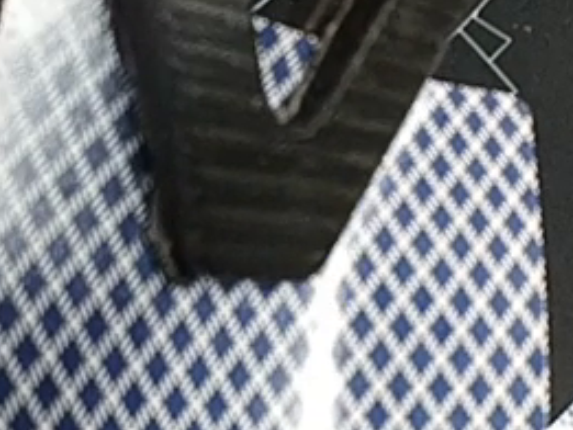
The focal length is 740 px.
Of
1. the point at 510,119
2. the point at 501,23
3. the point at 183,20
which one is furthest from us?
the point at 501,23

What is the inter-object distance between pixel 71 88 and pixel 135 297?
0.02 metres

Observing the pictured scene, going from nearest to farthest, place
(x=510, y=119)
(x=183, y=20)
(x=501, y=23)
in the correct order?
1. (x=183, y=20)
2. (x=510, y=119)
3. (x=501, y=23)

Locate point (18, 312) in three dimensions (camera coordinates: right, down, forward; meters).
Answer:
(-0.023, 0.008, 0.061)

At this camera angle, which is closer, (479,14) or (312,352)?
(312,352)

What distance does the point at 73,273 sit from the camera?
0.207 feet

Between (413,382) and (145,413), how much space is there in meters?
0.03

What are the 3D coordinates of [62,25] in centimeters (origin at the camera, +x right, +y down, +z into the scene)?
(-2.2, -1.9, 6.9)

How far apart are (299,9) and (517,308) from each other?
42 mm

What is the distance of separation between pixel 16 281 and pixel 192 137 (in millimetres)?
20

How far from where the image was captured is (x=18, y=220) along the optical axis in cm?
6.3

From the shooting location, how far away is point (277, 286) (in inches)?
2.69

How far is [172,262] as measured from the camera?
0.07 meters

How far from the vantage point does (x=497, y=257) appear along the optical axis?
0.248 ft

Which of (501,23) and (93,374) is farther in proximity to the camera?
(501,23)

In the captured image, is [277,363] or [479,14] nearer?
[277,363]

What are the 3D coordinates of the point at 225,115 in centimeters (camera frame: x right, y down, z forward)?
(-0.5, -0.9, 6.3)

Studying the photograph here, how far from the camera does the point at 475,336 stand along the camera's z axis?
2.86 inches

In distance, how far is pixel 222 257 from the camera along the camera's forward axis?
6.6cm

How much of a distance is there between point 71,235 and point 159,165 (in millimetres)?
10

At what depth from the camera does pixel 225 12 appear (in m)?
0.06

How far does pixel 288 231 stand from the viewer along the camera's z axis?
0.07m
